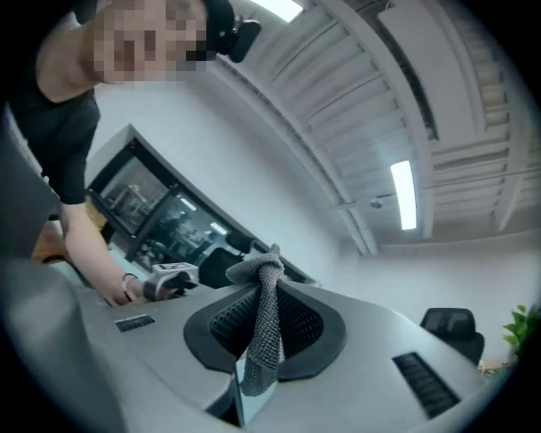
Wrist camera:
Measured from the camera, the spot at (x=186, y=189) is 160.0 cm away.
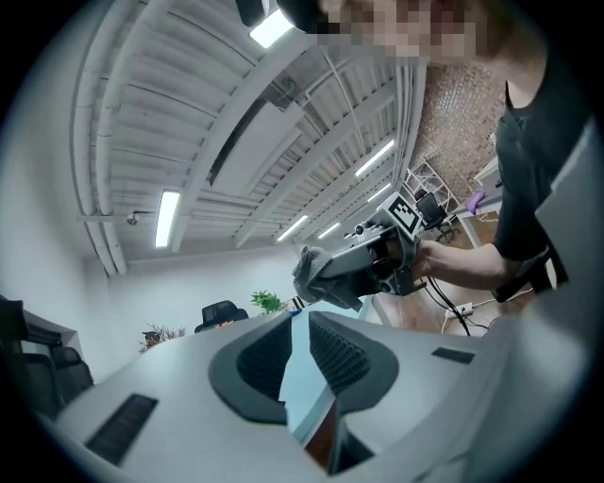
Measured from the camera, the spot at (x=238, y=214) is 334.8 cm away.
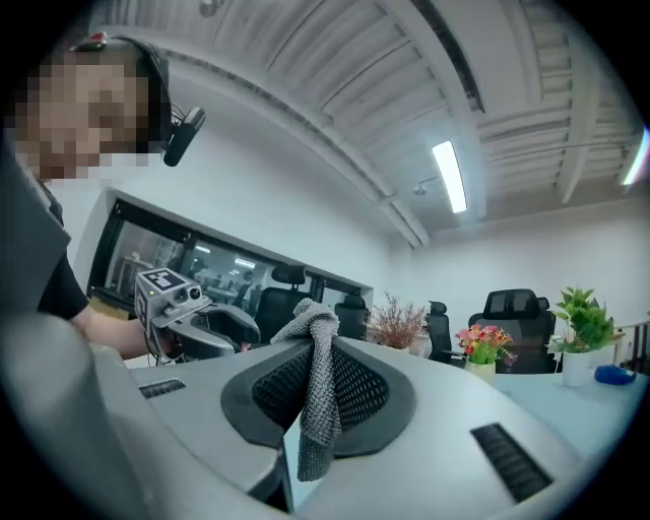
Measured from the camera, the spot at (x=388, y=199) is 203.3 cm away.
